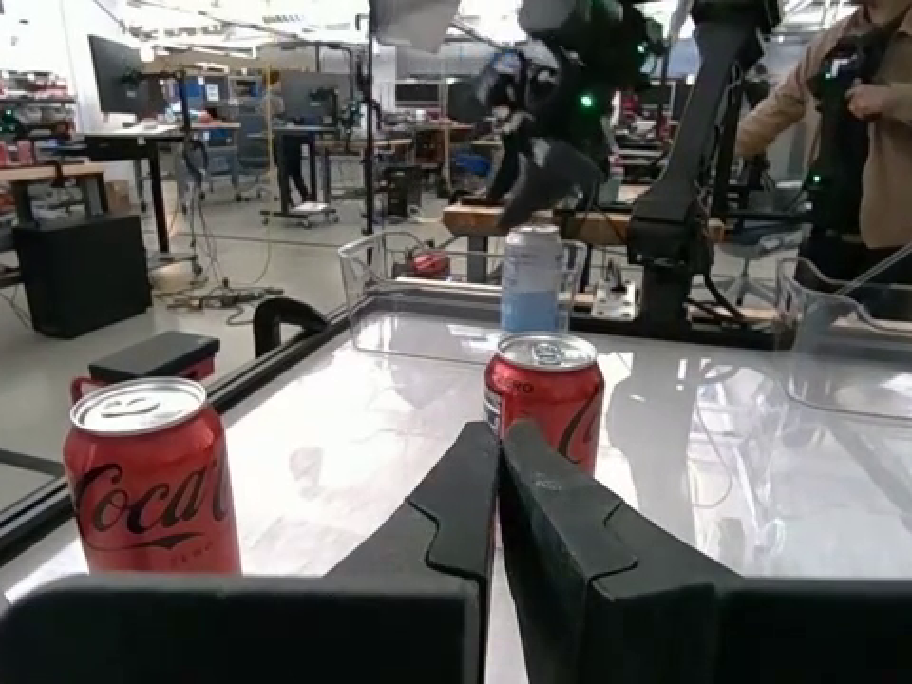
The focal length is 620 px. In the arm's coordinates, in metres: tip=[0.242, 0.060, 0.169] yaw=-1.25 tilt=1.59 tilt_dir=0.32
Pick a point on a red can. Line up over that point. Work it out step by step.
Red can: at (147, 466)
Where the gripper would land: below the image
Error right in the image: about -0.132 m
Error up in the image: about 0.123 m
Image right, in the arm's axes = (cos(yaw), sin(yaw)) = (cos(-1.25), sin(-1.25)) = (0.315, -0.949)
Image up, in the arm's axes = (-sin(yaw), cos(yaw)) = (0.949, 0.315)
Move = error right * image right + error up * image up = -0.132 * (0.315, -0.949) + 0.123 * (0.949, 0.315) = (0.075, 0.164) m
New position = tip + move = (0.242, 0.060) + (0.075, 0.164) = (0.317, 0.224) m
Distance to move = sqrt(0.075^2 + 0.164^2) = 0.180 m
Lined up before the move (within 0.02 m)? 0.180 >= 0.02, so no
